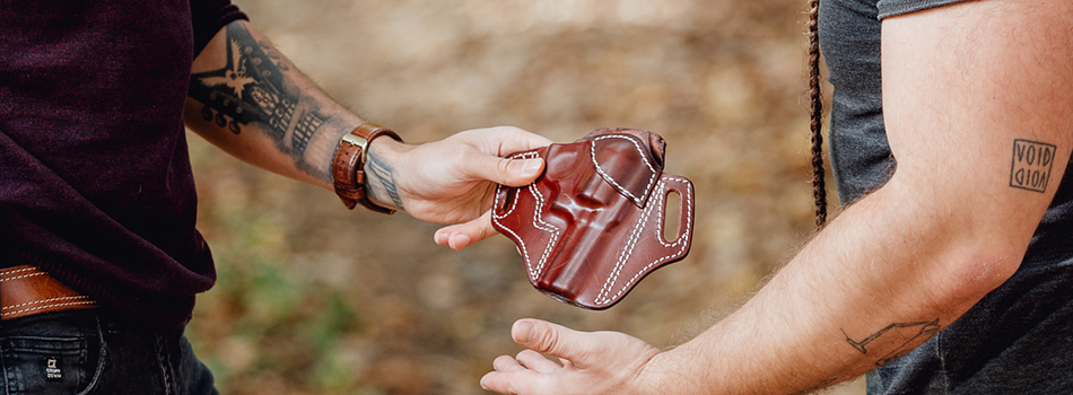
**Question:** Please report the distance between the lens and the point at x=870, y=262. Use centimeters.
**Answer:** 38.3 cm

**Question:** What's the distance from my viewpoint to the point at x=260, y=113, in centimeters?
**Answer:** 58.4 cm

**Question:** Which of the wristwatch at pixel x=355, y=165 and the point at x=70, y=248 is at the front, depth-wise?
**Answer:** The point at x=70, y=248

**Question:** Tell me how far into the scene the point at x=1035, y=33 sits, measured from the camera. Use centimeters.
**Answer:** 34.3 cm

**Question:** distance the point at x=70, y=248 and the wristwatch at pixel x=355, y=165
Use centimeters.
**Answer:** 21.2 cm

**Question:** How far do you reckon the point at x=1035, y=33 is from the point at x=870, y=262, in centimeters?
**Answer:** 12.4 cm

